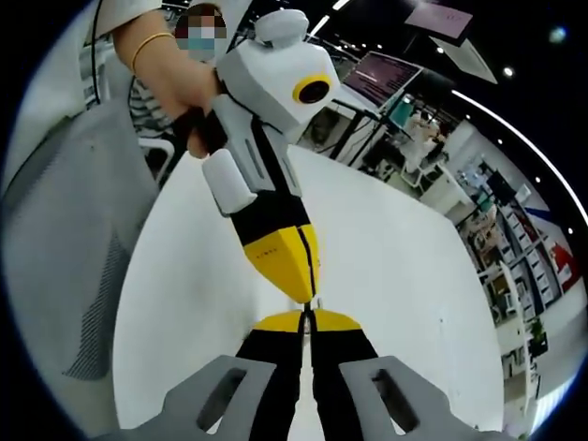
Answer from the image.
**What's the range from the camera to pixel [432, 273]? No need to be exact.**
0.42 meters

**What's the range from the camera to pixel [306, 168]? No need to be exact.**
0.46 meters

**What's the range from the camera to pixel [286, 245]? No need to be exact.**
0.10 meters

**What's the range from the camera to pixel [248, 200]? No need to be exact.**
0.09 meters

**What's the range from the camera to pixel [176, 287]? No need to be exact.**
0.19 meters

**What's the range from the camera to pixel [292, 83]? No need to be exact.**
0.10 meters

